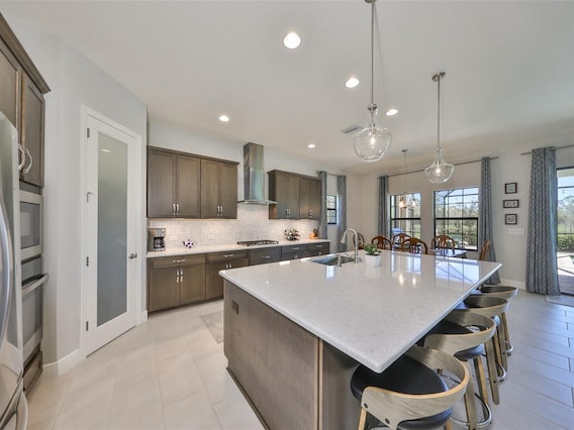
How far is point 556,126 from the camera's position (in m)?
3.75

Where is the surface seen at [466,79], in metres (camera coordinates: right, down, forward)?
(1.91, -1.45, 2.47)

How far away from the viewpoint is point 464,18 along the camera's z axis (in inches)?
68.6

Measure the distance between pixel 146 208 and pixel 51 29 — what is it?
1.88m

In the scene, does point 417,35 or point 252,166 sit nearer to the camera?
point 417,35

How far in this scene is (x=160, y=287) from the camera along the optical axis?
10.0 ft

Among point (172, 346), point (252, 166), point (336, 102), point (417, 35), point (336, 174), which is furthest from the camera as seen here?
point (336, 174)

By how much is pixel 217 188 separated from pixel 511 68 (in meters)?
3.96

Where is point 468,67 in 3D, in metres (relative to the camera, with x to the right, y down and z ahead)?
(1.78, -1.46, 2.28)

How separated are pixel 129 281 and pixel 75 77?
2158 millimetres

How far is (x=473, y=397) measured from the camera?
3.95 ft

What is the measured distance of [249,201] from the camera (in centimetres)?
439

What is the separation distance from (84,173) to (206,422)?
2.34 metres

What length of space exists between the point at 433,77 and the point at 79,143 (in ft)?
11.8

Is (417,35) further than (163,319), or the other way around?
(163,319)

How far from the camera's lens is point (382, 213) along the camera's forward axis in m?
6.49

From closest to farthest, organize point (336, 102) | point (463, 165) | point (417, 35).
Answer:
point (417, 35) → point (336, 102) → point (463, 165)

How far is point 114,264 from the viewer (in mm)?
2423

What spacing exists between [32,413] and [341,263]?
8.67ft

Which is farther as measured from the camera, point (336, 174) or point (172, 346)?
point (336, 174)

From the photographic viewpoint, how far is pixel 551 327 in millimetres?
2895

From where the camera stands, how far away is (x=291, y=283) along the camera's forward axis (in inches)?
66.4

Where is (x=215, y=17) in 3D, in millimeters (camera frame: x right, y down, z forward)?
(-554, -1515, 1700)
